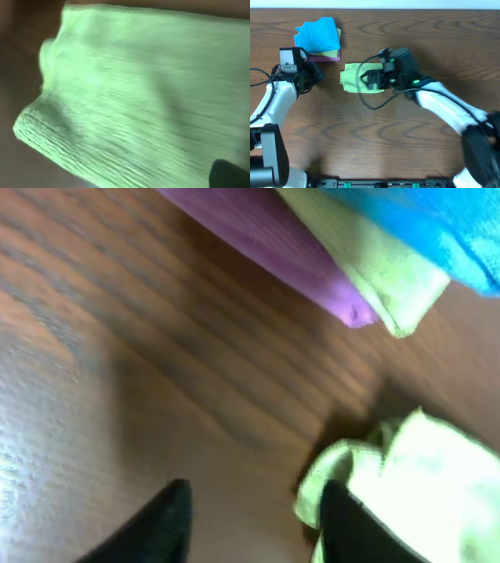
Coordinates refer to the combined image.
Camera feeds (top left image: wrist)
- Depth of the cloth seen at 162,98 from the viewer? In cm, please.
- 17.6 cm
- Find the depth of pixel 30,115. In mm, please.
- 184 mm
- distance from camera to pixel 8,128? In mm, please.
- 260 mm
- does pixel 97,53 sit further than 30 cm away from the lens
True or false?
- False
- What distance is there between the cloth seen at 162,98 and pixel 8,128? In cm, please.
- 17.7 cm
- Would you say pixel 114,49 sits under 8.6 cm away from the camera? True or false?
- False
